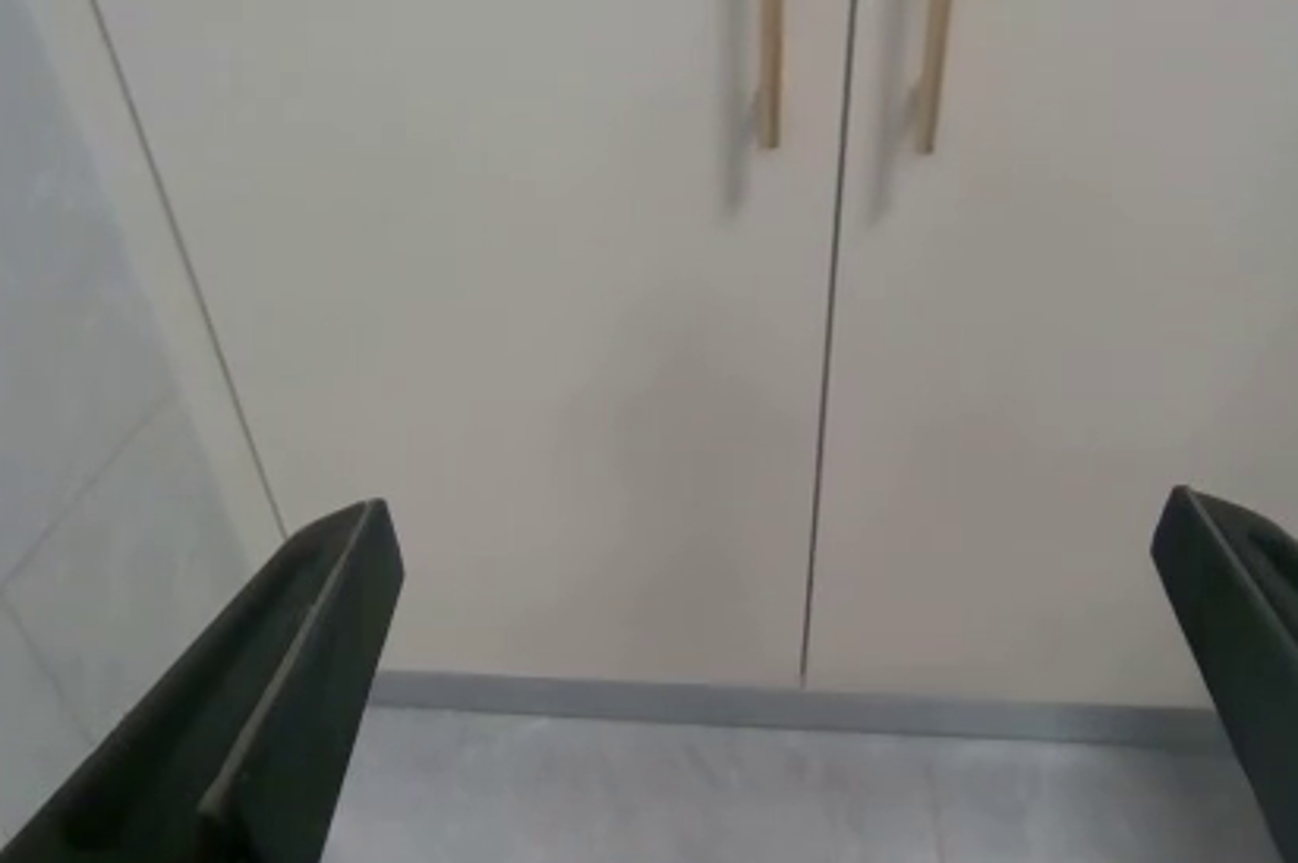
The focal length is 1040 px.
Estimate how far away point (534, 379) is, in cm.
70.8
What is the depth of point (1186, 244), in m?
0.609
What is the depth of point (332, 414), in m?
0.736
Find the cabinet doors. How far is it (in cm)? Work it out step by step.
Location: (518, 313)
Endpoints: (222, 341), (820, 341)
Span in the image = 820 - 222 = 598 px
Physical span ≈ 40.2 cm
Distance = focal length × physical span / span in the image = 1040 × 40.2 / 598 = 69.9 cm
